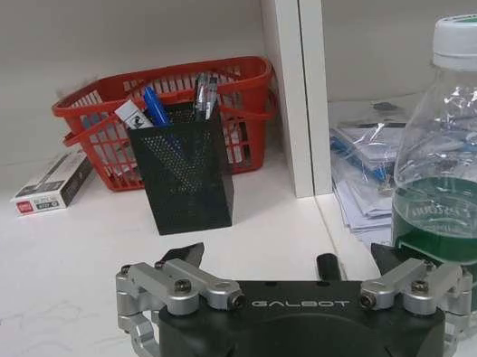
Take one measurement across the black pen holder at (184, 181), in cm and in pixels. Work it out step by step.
Real size ≈ 12.7 cm
Opposite edges: (171, 106), (193, 230)
Size in the image = √((193 - 171)² + (230 - 106)²) = 126 px
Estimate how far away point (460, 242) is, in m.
0.170
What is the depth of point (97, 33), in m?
0.502
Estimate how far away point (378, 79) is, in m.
0.566
